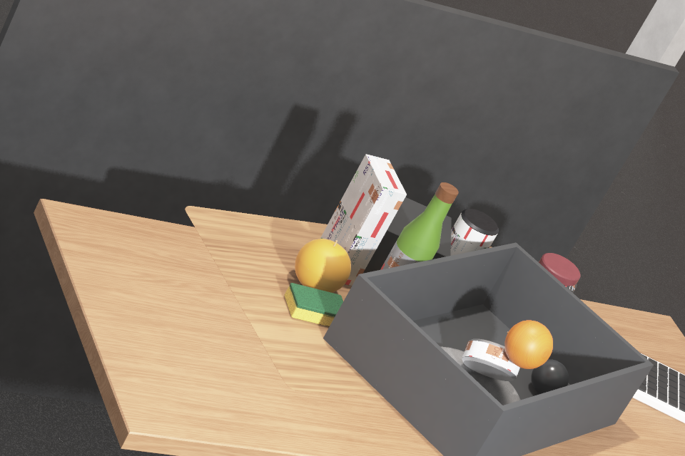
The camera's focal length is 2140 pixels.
<question>How far does the ball @ (549, 376) lie from the point of view of this shot, in m? Round it. Return JSON.</question>
<answer>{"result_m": 3.2}</answer>
<question>Compute the norm of the vector from the box @ (365, 212) to the can @ (489, 360). In m, please. Round it. Return JSON.</question>
<answer>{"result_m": 0.3}</answer>
<question>Straight-line distance, the sponge @ (312, 304) to the spot at pixel (194, 19), in m? Round it. Return JSON.</question>
<answer>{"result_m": 0.5}</answer>
<question>need distance the spot at pixel (604, 387) to the ball @ (549, 376)
In m, please. Round it. Return JSON.</question>
<answer>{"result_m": 0.1}</answer>
<question>Work out how far the spot at pixel (158, 245) is from the camera's viewpoint. In m, please. Round it. Return JSON.</question>
<answer>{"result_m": 3.1}</answer>
<question>If I'm looking through this camera, how far away is the sponge @ (312, 304), in m? Round it. Return JSON.</question>
<answer>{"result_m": 3.1}</answer>
<question>Report the depth value at the spot at pixel (604, 387). In m, please. Round it. Return JSON.</question>
<answer>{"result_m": 3.1}</answer>
